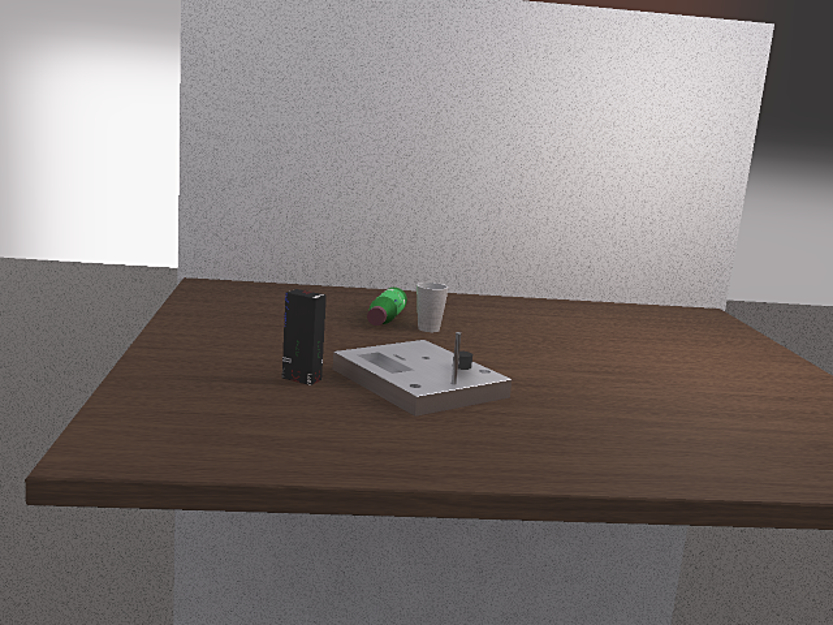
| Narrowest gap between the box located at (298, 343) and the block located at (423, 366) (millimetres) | 38 |
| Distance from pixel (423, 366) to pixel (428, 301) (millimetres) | 261 |
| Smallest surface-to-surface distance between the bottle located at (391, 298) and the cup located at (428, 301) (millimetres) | 37 |
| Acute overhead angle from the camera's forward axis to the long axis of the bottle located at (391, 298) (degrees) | 11 |
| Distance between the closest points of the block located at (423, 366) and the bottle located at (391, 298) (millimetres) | 135 |
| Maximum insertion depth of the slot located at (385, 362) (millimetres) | 11 |
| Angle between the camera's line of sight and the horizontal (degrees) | 14 |
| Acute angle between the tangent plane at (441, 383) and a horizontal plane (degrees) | 0 |
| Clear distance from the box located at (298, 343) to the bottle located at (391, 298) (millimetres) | 265 |
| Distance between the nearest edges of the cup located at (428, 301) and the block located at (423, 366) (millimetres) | 131 |
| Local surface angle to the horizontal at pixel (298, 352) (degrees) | 90 |
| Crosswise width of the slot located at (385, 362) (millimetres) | 36 |
